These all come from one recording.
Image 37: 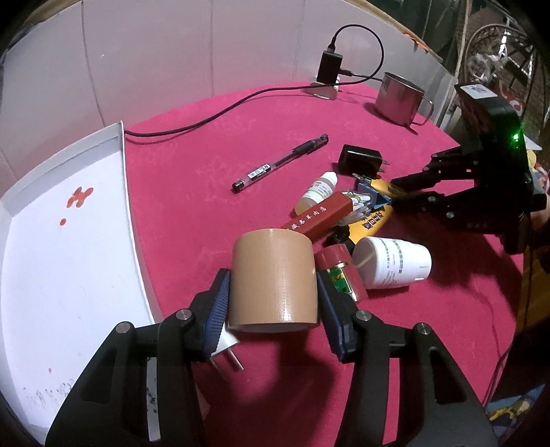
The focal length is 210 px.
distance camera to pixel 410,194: 19 centimetres
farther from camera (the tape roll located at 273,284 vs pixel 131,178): pixel 131,178
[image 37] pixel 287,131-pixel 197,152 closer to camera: pixel 197,152
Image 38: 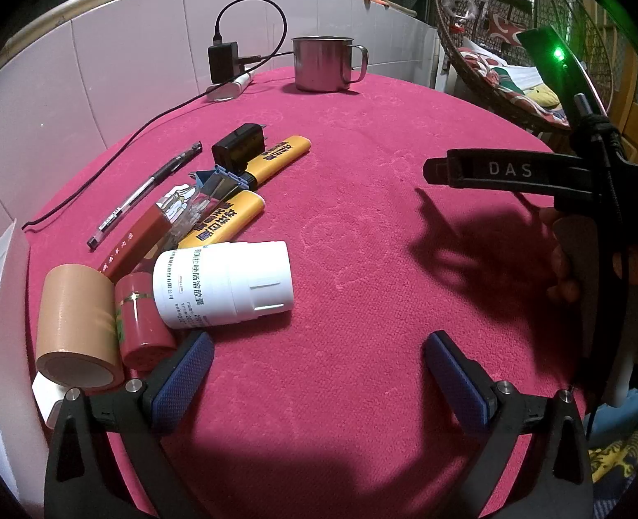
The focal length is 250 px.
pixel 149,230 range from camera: 12 centimetres
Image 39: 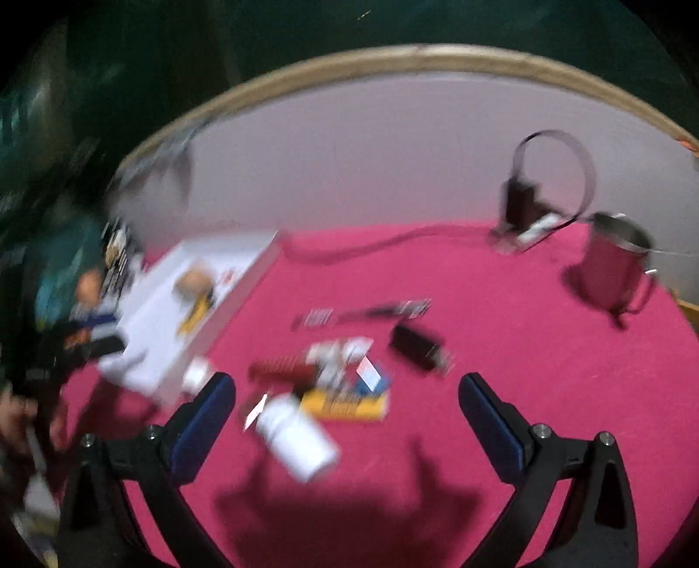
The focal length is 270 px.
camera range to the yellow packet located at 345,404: 19 centimetres
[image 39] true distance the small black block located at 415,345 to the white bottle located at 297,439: 11 centimetres
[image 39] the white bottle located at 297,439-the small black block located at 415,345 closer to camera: the white bottle
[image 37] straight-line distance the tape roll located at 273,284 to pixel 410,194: 19 centimetres
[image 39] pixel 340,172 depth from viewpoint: 40 centimetres
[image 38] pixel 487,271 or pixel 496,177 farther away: pixel 487,271
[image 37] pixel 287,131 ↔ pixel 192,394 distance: 28 centimetres
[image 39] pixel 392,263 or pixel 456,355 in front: pixel 456,355
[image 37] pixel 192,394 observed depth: 4 centimetres
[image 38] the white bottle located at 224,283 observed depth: 9 centimetres
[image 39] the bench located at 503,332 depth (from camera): 23 centimetres
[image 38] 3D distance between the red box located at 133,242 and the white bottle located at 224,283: 7 centimetres
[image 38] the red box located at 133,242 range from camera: 11 centimetres
